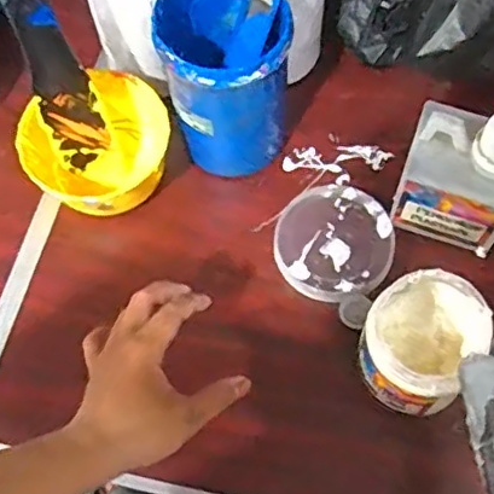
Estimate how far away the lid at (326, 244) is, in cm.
56.5
